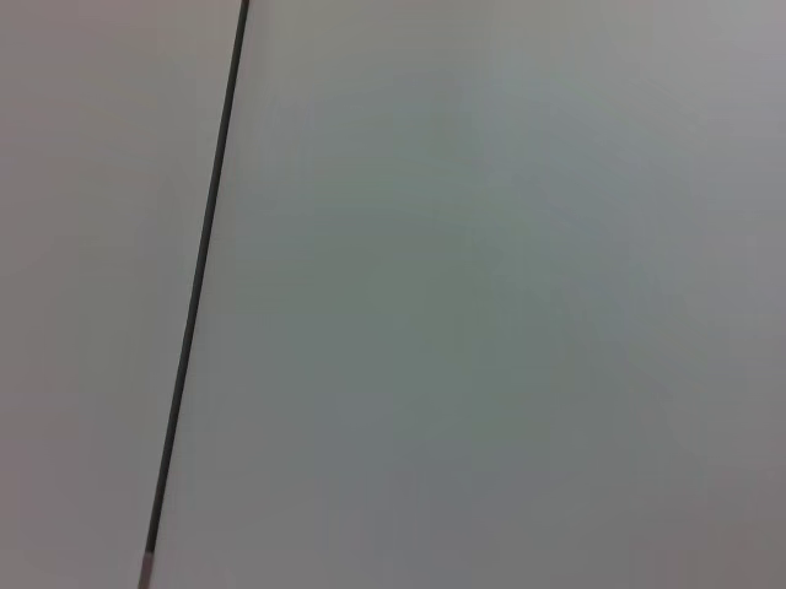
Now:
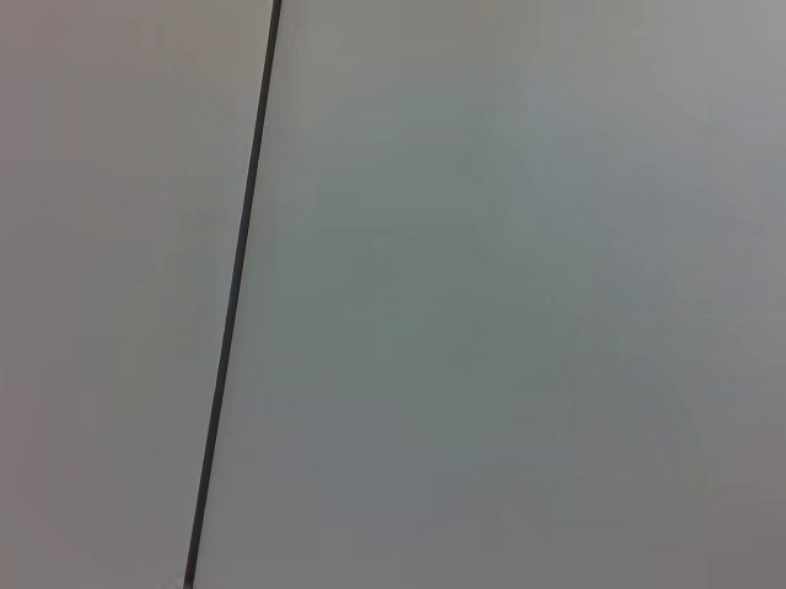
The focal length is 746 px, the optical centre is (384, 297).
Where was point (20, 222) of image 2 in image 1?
out of view
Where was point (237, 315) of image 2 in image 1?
[200, 305]
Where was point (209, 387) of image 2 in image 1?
[170, 376]
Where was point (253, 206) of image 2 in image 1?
[218, 196]
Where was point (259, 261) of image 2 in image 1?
[223, 252]
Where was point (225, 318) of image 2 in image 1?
[187, 308]
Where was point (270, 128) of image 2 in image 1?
[237, 117]
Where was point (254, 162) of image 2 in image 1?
[220, 152]
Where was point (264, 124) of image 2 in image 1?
[231, 113]
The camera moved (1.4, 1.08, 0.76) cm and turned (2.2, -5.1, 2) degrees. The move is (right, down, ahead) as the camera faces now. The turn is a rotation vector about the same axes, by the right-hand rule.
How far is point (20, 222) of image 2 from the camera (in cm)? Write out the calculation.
Same point in image 1: out of view, so can't triangulate
Depth by eye ≈ 32.6 cm
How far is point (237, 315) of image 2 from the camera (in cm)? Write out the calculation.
Same point in image 1: (200, 305)
Lens distortion: small
Without the rotation = (200, 305) rotated by (-2.2, 5.1, -2) degrees = (270, 338)
Shift in x = 270 - 237 = 33 px
Pixels from centre = 270 - 384 = -114 px
Depth = (focal length × move right - pixels from centre × move ahead) / shift = (746 × 1.4 - (-114) × 0.76) / 33 = (1044.4 - (-86.64)) / 33 = 1131.04 / 33 = 34.3 cm
